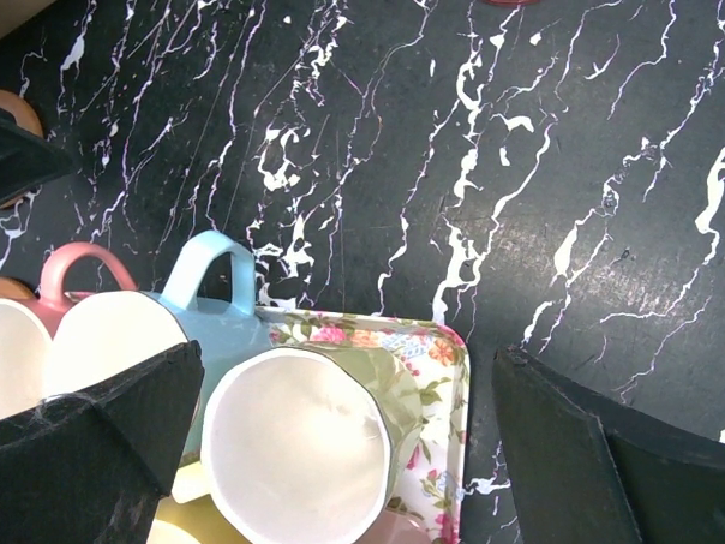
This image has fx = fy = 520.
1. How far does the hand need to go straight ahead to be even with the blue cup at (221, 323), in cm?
about 7.3 centimeters
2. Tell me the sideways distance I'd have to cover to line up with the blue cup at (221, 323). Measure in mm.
left by 65 millimeters
